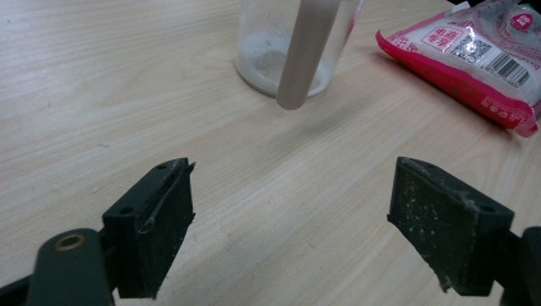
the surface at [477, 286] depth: 0.066m
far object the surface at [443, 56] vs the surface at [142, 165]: The surface at [443, 56]
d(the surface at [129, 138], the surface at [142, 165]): 0.020m
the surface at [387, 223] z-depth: 0.152m
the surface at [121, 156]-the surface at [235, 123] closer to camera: The surface at [121, 156]
